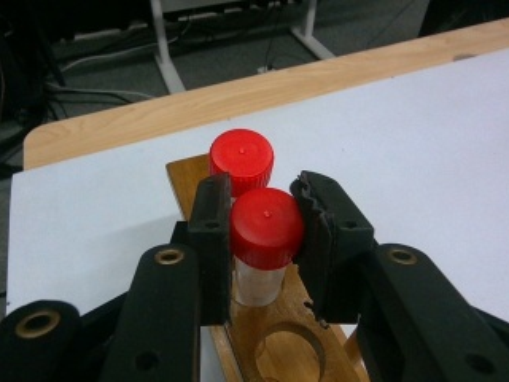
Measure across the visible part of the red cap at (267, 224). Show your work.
Physical span ≈ 2.1 cm
Edge pixels: (267, 188), (267, 269)
Apparent span = 269 − 188 = 81 px
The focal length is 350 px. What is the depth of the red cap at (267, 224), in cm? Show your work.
Depth = focal length × physical span / apparent span = 350 × 2.1 / 81 = 9.1 cm
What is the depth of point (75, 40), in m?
1.850
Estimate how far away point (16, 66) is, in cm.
119.4
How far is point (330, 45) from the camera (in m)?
1.755
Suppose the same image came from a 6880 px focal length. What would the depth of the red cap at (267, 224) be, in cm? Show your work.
Depth = focal length × physical span / apparent span = 6880 × 2.1 / 81 = 178.4 cm
